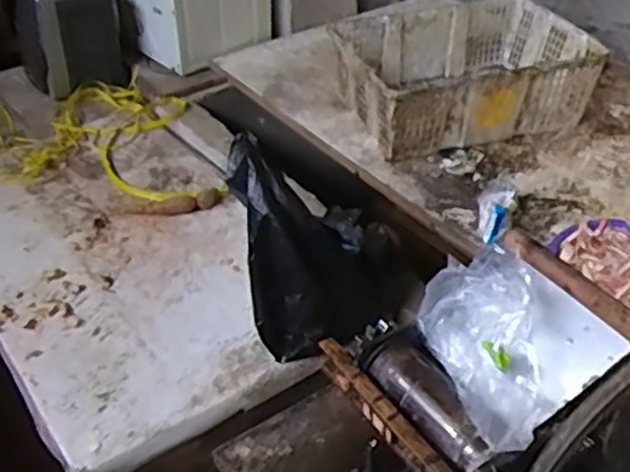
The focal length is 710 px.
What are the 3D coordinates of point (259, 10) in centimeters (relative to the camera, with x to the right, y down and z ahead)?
(-14.3, -58.0, 182.2)

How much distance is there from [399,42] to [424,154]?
0.320 m

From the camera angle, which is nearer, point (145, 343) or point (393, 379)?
point (393, 379)

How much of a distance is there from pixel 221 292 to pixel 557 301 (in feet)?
1.972

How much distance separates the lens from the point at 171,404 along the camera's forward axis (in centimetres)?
98.4

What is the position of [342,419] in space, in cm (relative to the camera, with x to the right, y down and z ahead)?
(3.6, 24.7, 96.5)

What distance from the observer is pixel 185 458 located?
99.9 cm

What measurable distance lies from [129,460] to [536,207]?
2.699 feet

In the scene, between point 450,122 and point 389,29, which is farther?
point 389,29

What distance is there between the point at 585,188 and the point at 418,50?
1.664 ft

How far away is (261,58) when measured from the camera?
1738 mm

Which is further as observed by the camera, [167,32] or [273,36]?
[273,36]

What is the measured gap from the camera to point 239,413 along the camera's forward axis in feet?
3.344

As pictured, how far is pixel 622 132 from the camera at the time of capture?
1508 mm

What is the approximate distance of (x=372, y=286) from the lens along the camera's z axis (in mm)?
1053

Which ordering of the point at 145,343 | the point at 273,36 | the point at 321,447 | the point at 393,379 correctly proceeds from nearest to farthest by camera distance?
the point at 393,379 < the point at 321,447 < the point at 145,343 < the point at 273,36

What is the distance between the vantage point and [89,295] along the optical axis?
115.4cm

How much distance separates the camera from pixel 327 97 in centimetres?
161.8

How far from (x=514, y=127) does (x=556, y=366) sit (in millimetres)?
864

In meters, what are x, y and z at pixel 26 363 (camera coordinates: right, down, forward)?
(-0.441, 0.196, 1.045)

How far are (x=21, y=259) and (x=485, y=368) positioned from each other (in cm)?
87.4

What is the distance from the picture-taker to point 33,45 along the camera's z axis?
1.669 m

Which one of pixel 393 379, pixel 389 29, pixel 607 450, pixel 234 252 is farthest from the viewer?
pixel 389 29
